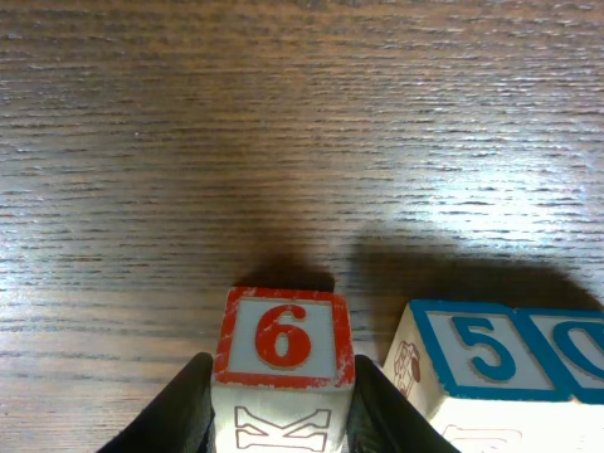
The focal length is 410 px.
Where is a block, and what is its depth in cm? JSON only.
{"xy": [285, 371], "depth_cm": 8.0}
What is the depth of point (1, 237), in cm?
9.5
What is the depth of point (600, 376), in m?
0.09
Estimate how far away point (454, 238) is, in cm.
9.9
